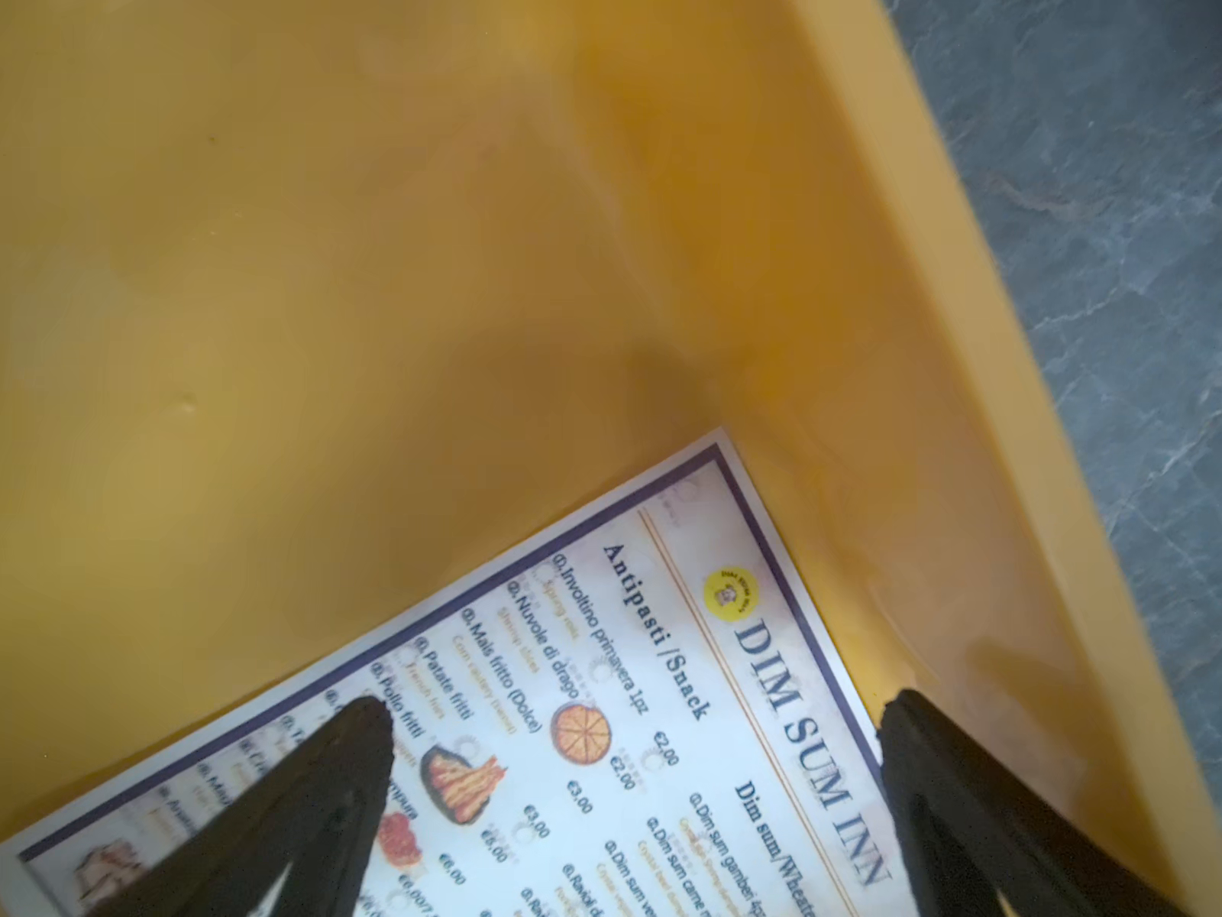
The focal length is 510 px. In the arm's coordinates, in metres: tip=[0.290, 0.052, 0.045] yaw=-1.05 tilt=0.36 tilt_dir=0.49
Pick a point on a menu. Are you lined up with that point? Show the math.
Menu: pixel (635, 750)
Where the gripper would land: (637, 652)
Offset right in the picture ≈ 0.000 m
Offset up in the picture ≈ -0.024 m
Picture right, in the arm's axes = (cos(yaw), sin(yaw)) = (cos(-1.05), sin(-1.05)) = (0.498, -0.867)
Picture up, in the arm's axes = (-sin(yaw), cos(yaw)) = (0.867, 0.498)
Move = offset right · picture right + offset up · picture up = 0.000 · (0.498, -0.867) + (-0.024) · (0.867, 0.498) = (-0.021, -0.012) m
Target = tip + move = (0.290, 0.052) + (-0.021, -0.012) = (0.269, 0.040) m
Distance to move = √((-0.021)² + (-0.012)²) = 0.024 m
Lined up (within 0.02 m)? 0.024 ≥ 0.02, so no
